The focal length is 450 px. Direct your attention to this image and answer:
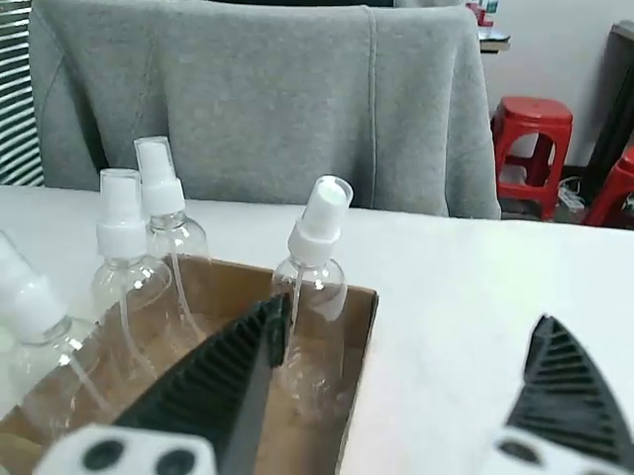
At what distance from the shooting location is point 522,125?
4.555 ft

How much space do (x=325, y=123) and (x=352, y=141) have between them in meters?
0.034

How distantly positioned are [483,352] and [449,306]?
0.157 ft

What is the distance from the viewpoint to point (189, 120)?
464 millimetres

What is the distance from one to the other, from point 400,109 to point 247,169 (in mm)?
171

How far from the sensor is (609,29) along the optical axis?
1429 millimetres

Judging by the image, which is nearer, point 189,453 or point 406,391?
point 189,453

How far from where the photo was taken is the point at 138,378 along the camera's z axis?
280 millimetres

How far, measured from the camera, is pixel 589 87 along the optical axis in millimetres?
1528

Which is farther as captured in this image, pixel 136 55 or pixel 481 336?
pixel 136 55

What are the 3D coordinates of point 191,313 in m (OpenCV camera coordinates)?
(-0.099, 0.055, 0.327)

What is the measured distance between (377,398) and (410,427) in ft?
0.087

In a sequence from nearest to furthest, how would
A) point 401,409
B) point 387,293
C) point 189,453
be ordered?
point 189,453 < point 401,409 < point 387,293

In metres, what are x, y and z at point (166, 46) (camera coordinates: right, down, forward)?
(-0.150, -0.180, 0.422)

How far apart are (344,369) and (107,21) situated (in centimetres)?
38.5

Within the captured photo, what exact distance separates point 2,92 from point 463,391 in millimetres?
881

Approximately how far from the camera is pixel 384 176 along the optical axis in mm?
471

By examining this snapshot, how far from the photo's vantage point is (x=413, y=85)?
0.400 metres

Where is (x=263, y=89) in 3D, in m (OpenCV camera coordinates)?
(-0.060, -0.140, 0.422)

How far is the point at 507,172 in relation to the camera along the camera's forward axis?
1.609 metres

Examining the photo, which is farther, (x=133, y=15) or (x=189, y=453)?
(x=133, y=15)

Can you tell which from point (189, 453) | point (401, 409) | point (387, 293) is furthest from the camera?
point (387, 293)

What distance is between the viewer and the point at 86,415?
0.818 feet
